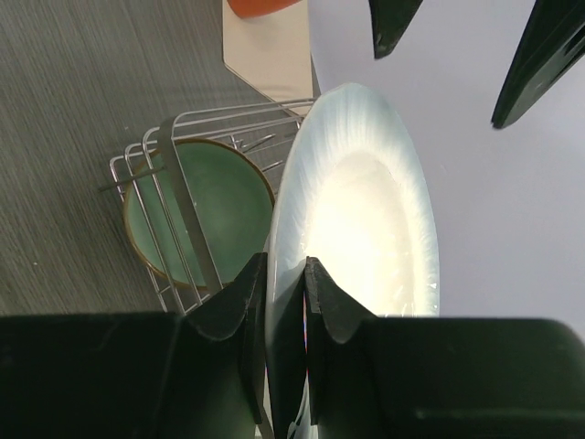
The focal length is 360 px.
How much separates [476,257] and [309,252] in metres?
0.73

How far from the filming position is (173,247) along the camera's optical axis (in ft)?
0.92

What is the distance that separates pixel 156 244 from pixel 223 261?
54 mm

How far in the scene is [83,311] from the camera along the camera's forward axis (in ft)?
0.90

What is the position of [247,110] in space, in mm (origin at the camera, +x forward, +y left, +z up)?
(507, 66, 154)

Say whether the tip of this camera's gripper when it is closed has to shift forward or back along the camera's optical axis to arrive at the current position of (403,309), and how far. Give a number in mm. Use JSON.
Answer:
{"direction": "forward", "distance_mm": 81}

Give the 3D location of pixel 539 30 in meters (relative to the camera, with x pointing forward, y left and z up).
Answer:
(0.133, -0.092, 0.071)

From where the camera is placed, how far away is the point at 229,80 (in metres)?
0.48

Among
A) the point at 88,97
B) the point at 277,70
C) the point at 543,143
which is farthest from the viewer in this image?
the point at 543,143

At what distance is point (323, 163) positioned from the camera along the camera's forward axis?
0.14m

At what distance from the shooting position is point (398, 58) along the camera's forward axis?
2.287ft

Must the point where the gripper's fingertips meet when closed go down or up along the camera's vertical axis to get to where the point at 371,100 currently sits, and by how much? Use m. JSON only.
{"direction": "up", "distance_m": 0.076}

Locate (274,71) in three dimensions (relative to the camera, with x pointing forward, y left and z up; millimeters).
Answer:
(587, 32, 242)

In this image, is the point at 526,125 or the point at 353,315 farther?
the point at 526,125

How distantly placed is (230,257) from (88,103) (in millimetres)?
177

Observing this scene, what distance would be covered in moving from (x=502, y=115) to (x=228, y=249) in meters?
0.21

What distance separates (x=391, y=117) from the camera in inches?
7.70

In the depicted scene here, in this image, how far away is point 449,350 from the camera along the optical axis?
1.25 inches

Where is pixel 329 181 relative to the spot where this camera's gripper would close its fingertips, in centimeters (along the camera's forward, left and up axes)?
(0.4, -1.8, 3.4)

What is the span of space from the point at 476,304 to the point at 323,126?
781mm

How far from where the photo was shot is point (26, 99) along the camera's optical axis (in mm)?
259

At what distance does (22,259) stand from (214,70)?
315mm

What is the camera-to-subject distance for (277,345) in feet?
0.33

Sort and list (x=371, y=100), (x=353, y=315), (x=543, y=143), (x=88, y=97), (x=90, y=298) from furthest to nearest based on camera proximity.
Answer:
(x=543, y=143), (x=88, y=97), (x=90, y=298), (x=371, y=100), (x=353, y=315)

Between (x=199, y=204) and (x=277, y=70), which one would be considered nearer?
(x=199, y=204)

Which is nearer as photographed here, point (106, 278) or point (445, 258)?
point (106, 278)

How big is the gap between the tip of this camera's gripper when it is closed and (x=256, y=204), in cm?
14.2
